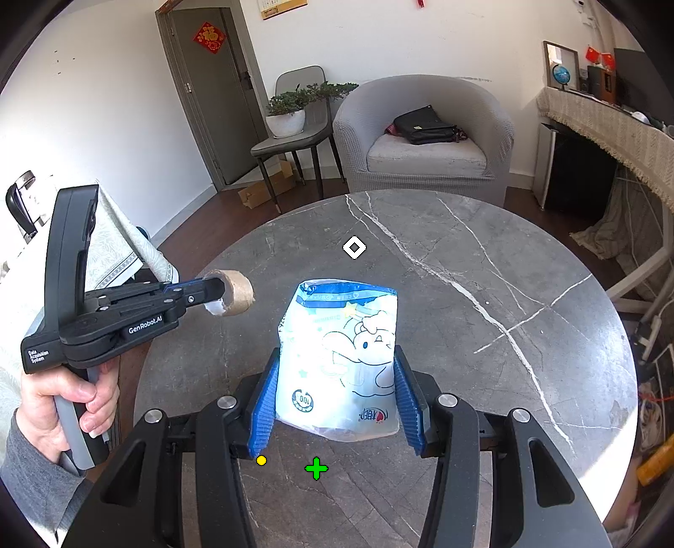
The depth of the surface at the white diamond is 27 centimetres.
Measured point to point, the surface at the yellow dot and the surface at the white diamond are 22 centimetres apart.
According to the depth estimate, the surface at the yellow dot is 14 centimetres from the camera.
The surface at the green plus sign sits 13 centimetres from the camera.
